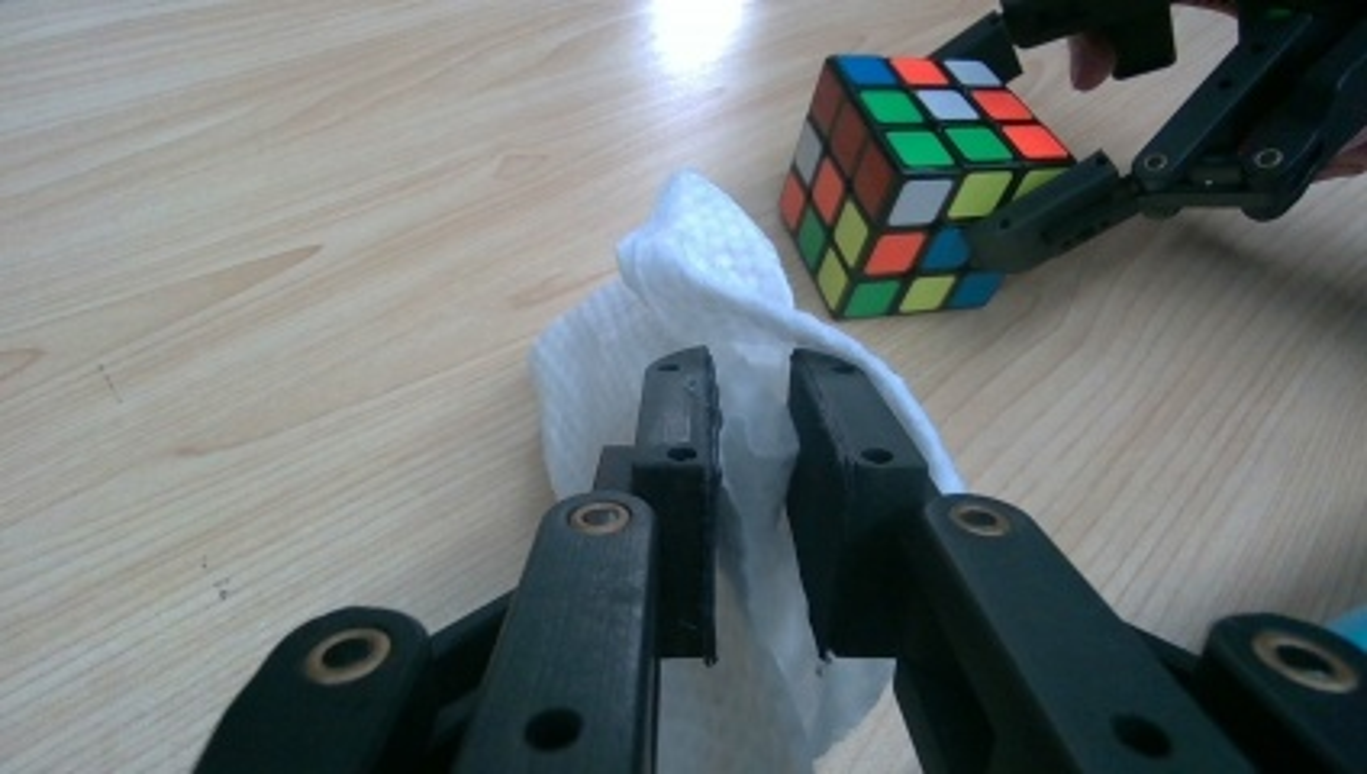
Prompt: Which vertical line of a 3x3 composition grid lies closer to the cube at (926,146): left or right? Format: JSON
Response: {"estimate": "right"}

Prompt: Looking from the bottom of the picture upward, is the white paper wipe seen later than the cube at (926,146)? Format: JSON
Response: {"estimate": "no"}

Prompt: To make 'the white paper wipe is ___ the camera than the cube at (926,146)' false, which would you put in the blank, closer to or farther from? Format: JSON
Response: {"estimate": "farther from"}

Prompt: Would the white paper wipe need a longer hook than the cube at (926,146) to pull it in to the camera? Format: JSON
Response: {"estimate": "no"}

